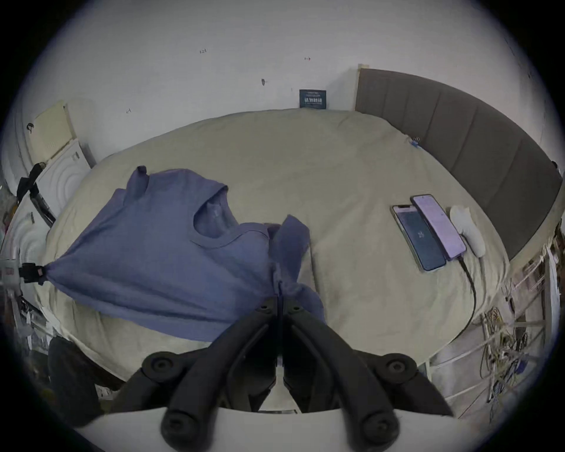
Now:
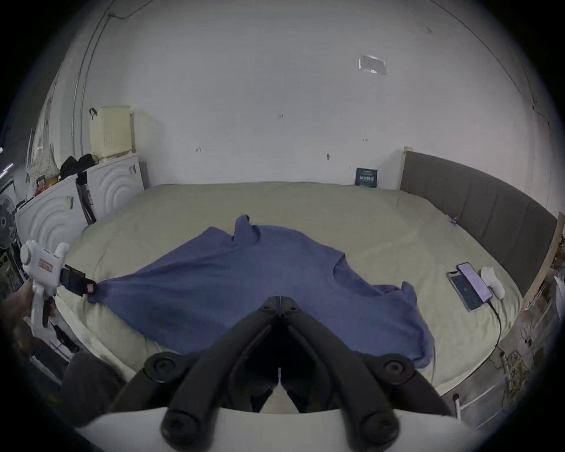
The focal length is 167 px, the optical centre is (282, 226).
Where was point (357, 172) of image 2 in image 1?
[300, 94]
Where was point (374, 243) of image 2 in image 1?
[280, 167]
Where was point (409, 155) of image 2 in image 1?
[364, 72]
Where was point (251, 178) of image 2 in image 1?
[183, 122]
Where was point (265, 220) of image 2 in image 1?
[166, 166]
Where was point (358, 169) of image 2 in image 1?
[302, 91]
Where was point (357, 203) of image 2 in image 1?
[285, 125]
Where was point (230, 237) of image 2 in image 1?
[128, 195]
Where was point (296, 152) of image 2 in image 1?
[225, 84]
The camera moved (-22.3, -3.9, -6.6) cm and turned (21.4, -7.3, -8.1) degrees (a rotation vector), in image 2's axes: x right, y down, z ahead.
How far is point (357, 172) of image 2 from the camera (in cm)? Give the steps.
Match in image 1: (300, 94)
Lens distortion: too large to triangulate
Depth ≈ 111.6 cm
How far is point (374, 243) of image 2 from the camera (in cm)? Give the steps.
Match in image 1: (280, 167)
Lens distortion: too large to triangulate
Depth ≈ 45.0 cm
